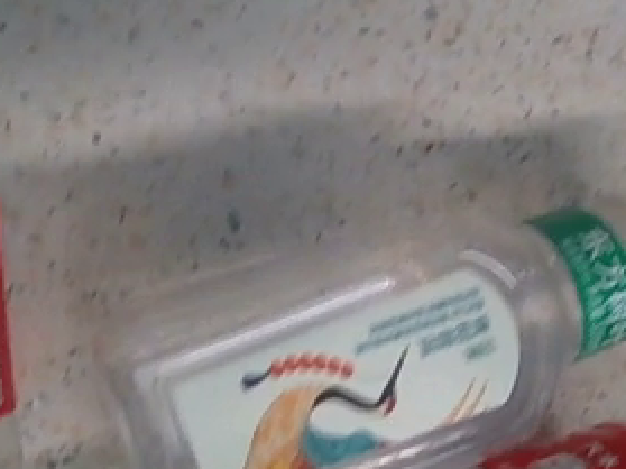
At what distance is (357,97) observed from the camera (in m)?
0.249

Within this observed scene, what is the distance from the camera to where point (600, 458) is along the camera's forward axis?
0.713ft

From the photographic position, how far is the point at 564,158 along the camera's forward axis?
0.268 meters

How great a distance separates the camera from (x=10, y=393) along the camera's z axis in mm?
183

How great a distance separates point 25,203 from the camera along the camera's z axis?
0.221 m

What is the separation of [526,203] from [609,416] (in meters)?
0.073

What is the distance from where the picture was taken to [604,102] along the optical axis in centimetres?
27.3

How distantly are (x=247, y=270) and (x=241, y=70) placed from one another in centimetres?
5.4

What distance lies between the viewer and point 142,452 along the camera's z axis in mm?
176

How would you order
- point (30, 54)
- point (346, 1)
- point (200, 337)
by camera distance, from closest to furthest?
point (200, 337) < point (30, 54) < point (346, 1)

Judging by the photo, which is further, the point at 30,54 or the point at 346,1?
the point at 346,1

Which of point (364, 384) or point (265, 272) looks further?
point (265, 272)

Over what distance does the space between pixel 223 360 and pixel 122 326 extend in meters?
0.060

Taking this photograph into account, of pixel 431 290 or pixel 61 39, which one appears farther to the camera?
pixel 61 39

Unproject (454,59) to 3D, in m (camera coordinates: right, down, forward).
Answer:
(0.042, -0.051, 0.258)

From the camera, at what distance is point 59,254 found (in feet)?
0.732

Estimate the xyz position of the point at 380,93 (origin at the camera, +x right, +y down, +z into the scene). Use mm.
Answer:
(19, -40, 251)

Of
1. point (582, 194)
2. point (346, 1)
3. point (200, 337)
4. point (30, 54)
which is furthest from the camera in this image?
point (582, 194)

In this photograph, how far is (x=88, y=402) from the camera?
0.223 meters

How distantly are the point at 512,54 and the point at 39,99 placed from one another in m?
0.137

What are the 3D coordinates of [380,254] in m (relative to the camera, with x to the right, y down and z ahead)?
(0.015, 0.005, 0.200)

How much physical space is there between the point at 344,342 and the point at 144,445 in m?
0.046

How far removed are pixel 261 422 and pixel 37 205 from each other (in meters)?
0.088
